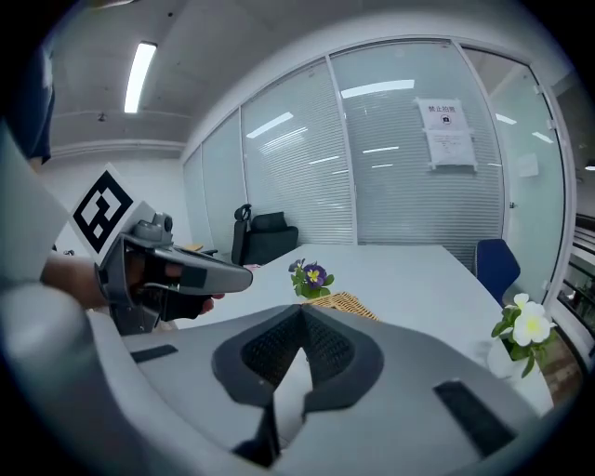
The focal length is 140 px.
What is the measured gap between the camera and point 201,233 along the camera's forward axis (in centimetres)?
229.0

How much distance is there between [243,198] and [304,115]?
3.384 ft

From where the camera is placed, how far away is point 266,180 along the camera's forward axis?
1.262m

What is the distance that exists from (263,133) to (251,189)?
57.6 cm

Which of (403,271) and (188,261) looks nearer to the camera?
(188,261)

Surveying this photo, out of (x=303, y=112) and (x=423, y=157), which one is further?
(x=303, y=112)

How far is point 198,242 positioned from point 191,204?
76.9 centimetres

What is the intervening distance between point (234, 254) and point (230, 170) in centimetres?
102.3

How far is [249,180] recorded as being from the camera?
1381 mm

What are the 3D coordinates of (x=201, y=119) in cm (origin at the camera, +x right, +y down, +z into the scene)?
(-177.7, -207.6, 175.9)

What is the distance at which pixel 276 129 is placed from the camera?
1094 mm

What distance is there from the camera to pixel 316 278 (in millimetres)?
338

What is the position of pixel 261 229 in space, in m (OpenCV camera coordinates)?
(-0.351, -0.059, 1.231)

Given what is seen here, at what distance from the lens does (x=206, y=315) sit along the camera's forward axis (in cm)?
37.6

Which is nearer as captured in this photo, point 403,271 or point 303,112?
point 403,271

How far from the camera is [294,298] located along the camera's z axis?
1.462ft

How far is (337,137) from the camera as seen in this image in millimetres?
871

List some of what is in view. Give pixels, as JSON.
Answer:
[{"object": "wall notice", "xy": [448, 122]}]
